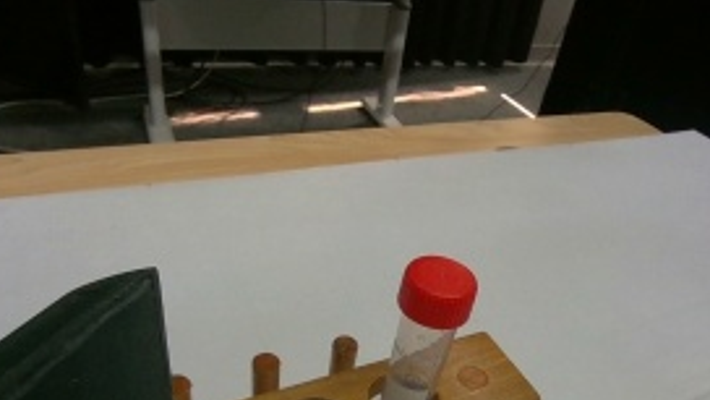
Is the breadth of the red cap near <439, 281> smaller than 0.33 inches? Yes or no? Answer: no
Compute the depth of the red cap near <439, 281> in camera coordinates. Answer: 15.5 centimetres
